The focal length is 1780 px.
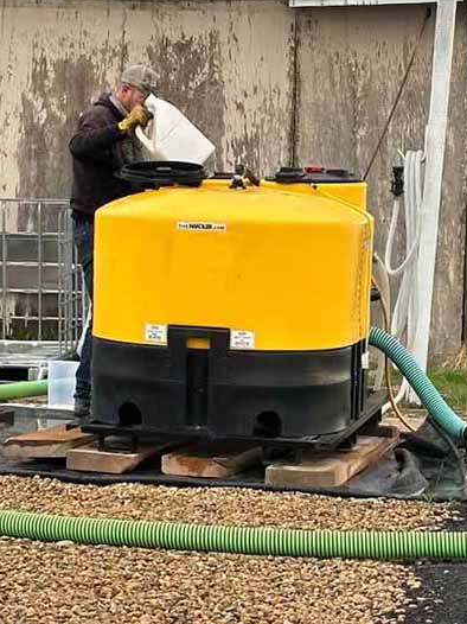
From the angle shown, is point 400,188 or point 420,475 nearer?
point 420,475

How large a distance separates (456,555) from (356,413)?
7.06 ft

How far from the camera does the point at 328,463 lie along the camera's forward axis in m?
8.61

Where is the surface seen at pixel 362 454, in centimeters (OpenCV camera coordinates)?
(65, 72, 891)

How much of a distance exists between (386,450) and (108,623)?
362 centimetres

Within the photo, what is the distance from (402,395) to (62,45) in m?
4.18

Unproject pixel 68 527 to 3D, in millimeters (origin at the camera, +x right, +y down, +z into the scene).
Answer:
(-673, 875, 7215)

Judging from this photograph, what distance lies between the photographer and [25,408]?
10537mm

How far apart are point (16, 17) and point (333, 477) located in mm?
5972

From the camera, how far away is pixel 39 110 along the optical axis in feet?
43.3

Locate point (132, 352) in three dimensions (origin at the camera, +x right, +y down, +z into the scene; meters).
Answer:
(-0.49, 0.20, 8.59)

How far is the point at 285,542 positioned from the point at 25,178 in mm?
6709

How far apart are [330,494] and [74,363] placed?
2994 millimetres

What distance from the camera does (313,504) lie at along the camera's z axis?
8.05m

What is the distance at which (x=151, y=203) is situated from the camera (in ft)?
28.1

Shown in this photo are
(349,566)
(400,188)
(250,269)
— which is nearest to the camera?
(349,566)

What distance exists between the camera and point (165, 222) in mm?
8429

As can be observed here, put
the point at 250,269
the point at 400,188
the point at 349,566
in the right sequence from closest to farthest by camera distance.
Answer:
the point at 349,566 < the point at 250,269 < the point at 400,188

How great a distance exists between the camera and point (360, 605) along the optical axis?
637 cm

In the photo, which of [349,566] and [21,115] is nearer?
[349,566]

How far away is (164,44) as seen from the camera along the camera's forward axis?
13005 millimetres

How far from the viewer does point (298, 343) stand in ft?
27.6

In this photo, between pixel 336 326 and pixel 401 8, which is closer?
pixel 336 326
